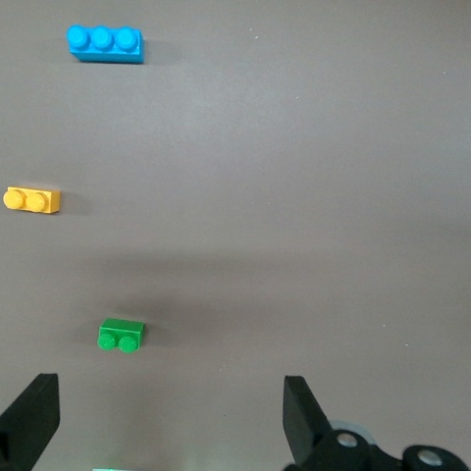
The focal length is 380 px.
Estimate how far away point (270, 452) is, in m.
0.661
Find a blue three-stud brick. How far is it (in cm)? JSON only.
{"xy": [105, 42], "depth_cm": 49.3}
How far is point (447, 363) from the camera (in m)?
0.630
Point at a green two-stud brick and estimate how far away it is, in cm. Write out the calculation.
Pixel: (121, 335)
Endpoints: (98, 333), (143, 338)
Size in the image = sqrt((143 - 98)**2 + (338 - 333)**2) = 45 px
Actual size ~ 6.8 cm
Depth = focal length * actual size / size in the image = 380 * 6.8 / 45 = 57.4 cm
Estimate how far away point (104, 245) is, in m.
0.593
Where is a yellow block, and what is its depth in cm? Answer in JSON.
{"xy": [31, 199], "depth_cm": 53.1}
